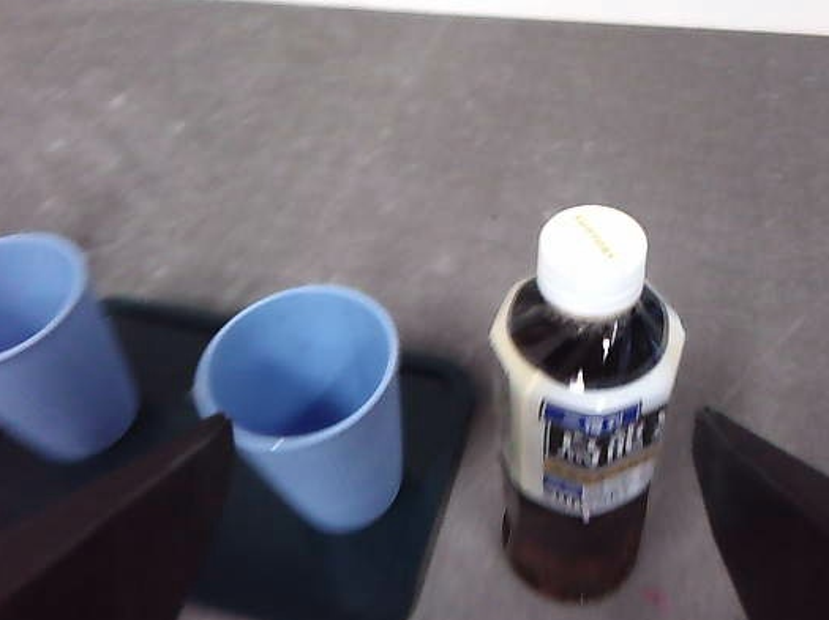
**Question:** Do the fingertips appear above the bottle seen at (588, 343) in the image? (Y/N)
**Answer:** N.

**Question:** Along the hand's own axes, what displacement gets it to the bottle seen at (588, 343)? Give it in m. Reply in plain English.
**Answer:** The gripper should go 0.036 meters right, 0.025 meters down and 0.081 meters forward.

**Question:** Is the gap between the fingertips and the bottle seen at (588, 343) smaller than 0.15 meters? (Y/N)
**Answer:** Y

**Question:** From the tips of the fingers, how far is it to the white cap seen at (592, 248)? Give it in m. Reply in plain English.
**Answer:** I'd put it at 0.088 meters.

